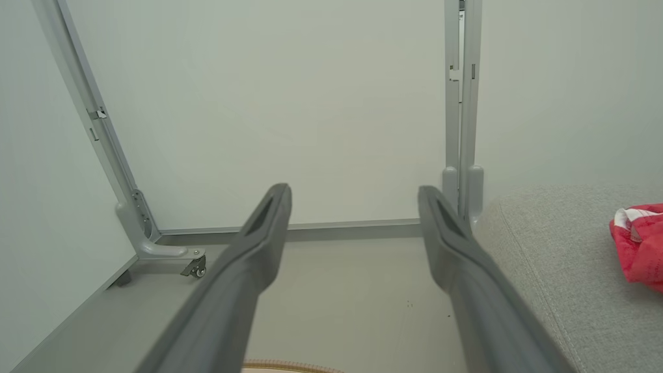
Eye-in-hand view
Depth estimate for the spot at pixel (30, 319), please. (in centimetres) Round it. 68
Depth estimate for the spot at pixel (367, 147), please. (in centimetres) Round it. 86
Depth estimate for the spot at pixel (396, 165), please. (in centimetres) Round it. 87
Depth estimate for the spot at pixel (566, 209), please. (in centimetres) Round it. 41
